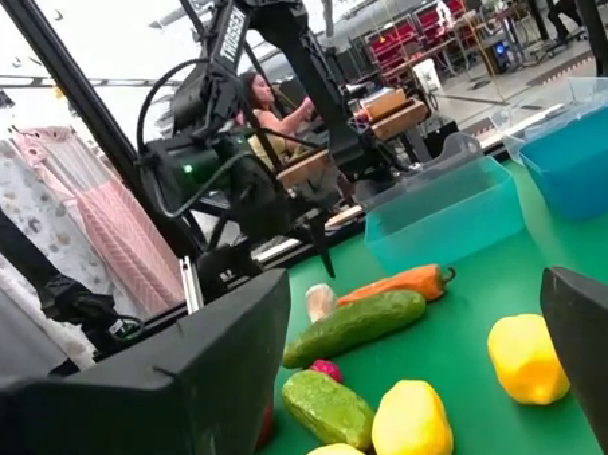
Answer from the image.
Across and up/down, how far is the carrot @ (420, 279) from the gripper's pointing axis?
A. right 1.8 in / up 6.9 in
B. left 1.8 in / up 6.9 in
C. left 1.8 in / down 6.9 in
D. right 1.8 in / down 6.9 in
D
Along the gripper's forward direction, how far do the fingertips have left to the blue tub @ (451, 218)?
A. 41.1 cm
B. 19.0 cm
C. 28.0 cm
A
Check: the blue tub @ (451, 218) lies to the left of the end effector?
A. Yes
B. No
B
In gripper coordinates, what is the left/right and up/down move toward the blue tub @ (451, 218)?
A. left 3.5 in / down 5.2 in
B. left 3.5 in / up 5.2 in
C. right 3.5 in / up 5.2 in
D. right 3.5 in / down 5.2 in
D
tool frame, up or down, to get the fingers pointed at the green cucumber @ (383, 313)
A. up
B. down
B
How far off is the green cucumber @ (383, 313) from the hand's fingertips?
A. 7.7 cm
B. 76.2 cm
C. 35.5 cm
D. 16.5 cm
C
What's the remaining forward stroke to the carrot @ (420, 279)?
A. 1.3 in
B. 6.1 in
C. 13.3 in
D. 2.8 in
C
